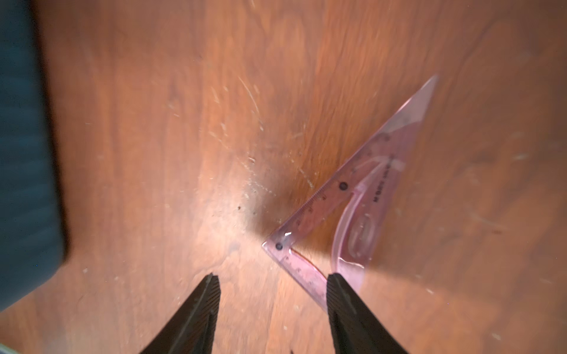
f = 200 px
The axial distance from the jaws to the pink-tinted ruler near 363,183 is 2.6 centimeters.
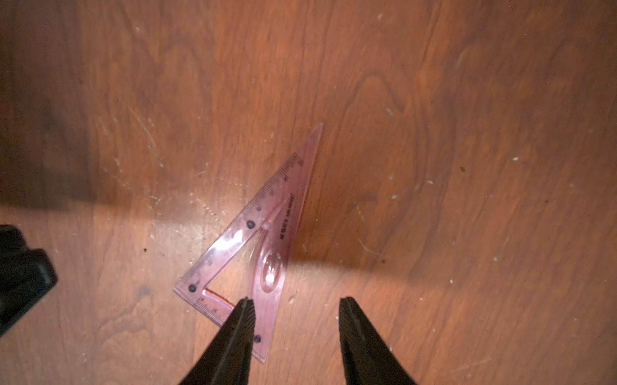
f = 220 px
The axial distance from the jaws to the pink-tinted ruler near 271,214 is 3.0 centimeters.
